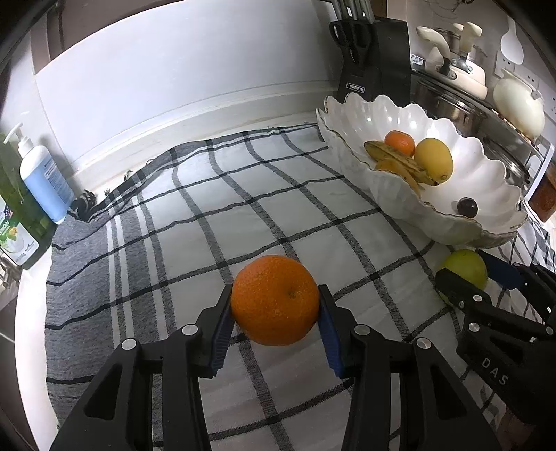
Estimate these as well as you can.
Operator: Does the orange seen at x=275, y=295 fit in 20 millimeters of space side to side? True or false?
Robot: false
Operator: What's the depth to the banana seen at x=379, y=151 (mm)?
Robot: 223
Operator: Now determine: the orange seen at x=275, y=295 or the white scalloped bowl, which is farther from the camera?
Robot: white scalloped bowl
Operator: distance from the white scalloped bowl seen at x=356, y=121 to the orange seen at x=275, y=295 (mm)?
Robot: 273
